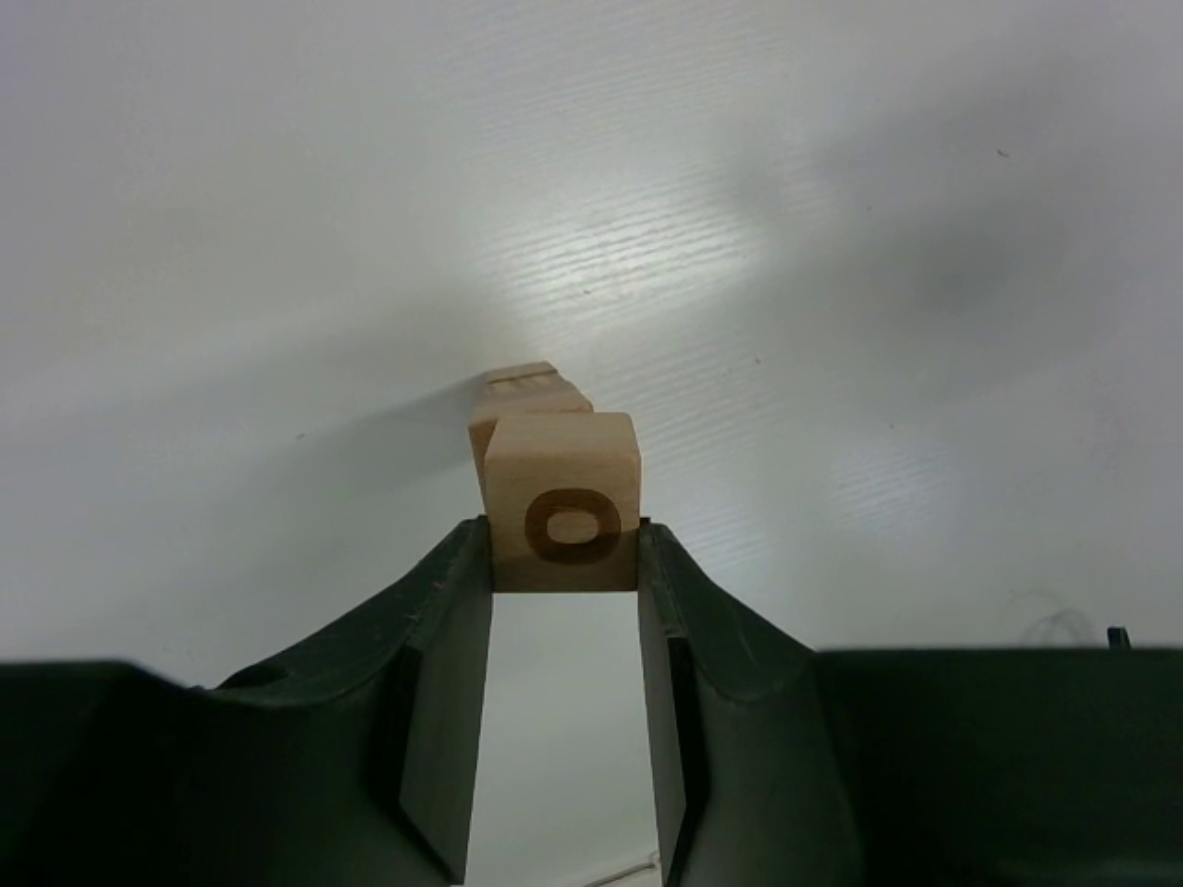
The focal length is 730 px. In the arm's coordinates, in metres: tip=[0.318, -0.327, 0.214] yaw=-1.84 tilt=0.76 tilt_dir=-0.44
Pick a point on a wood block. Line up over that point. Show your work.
Wood block: pixel (561, 470)
Going straight down, the gripper lands at: (565, 534)
Gap right in the picture ≈ -0.002 m
Gap up in the picture ≈ 0.015 m
Picture right, in the arm's axes = (cos(yaw), sin(yaw)) = (cos(-1.84), sin(-1.84)) = (-0.266, -0.964)
Picture up, in the arm's axes = (-sin(yaw), cos(yaw)) = (0.964, -0.266)
Move = gap right × picture right + gap up × picture up = -0.002 × (-0.266, -0.964) + 0.015 × (0.964, -0.266) = (0.015, -0.002) m
New position = tip + move = (0.318, -0.327) + (0.015, -0.002) = (0.333, -0.329) m
Distance to move = √(0.015² + (-0.002)²) = 0.015 m
Lined up before the move (within 0.02 m)? 0.015 < 0.02, so yes
